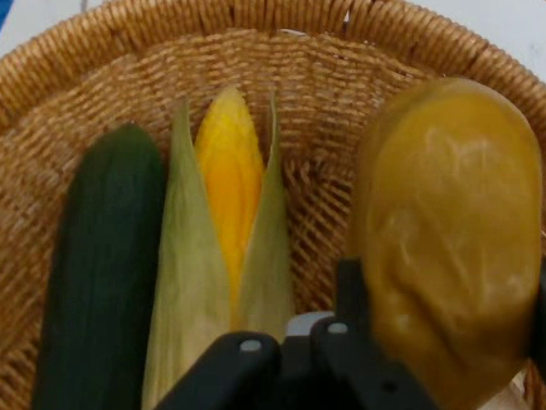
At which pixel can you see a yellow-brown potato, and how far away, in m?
[451,227], 0.165 m

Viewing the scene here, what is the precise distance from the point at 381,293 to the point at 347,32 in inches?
4.65

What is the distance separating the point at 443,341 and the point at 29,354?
18.9 centimetres

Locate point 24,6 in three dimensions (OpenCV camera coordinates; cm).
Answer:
(-11.4, -9.1, 36.2)

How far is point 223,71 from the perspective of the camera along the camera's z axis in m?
0.28

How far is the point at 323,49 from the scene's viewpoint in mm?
268

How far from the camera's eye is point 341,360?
13.0 centimetres

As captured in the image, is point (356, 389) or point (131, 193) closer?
point (356, 389)

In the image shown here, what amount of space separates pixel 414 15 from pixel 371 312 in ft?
0.38

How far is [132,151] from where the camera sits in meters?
0.28

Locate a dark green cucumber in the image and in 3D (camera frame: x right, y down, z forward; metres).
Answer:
(91, 316), at (-0.061, 0.037, 0.260)

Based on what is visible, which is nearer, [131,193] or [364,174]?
[364,174]

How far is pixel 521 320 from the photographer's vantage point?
16.7 cm

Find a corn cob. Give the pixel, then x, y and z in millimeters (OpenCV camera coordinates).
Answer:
(225, 240), at (-15, 12, 251)

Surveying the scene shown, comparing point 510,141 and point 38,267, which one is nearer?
point 510,141

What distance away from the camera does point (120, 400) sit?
0.25 metres

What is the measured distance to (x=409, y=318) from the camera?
0.17 m

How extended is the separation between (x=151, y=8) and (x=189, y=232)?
77mm

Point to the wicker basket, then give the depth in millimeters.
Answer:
[29, 49], 265 millimeters

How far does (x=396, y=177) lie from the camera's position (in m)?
0.17

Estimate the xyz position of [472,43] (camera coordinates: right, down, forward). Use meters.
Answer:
(0.063, -0.051, 0.239)
